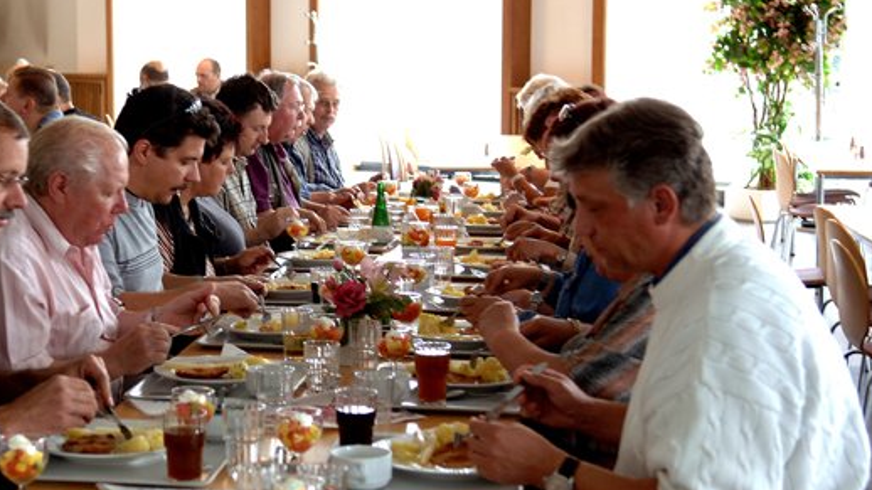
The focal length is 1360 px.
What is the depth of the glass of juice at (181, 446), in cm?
238.7
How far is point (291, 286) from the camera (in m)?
4.424
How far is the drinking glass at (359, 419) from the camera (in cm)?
255.1
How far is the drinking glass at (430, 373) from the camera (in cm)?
296.7
